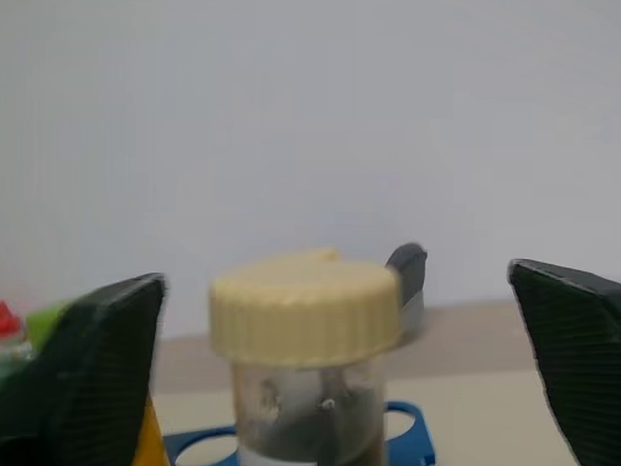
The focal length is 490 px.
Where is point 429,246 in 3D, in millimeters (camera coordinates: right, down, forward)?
(124, 14, 523)

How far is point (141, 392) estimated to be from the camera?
3.17 inches

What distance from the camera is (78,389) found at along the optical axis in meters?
0.060

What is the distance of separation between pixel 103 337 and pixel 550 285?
73 millimetres

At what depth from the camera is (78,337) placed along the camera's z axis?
0.215 ft

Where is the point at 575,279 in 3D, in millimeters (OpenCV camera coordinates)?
(43, 8, 82)

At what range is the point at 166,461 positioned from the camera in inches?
6.43

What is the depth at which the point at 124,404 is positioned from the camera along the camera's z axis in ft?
0.239

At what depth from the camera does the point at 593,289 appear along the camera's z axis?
76 millimetres

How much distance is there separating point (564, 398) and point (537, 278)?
21mm

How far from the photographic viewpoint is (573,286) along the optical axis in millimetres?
80

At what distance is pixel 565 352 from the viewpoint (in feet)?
0.266

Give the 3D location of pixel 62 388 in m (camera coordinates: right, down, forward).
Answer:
(-0.030, 0.019, 0.058)

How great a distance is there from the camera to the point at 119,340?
7.2 cm
